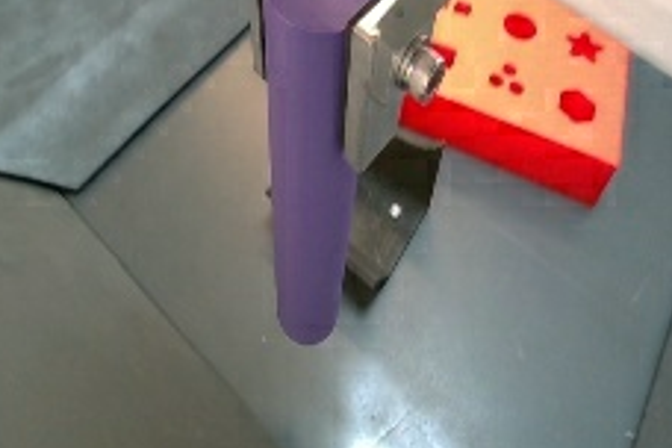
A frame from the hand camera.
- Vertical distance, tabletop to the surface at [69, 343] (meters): 0.074
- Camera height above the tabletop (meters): 0.381
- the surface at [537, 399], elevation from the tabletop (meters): 0.000
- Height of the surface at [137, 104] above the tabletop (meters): 0.017
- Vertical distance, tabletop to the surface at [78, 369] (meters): 0.078
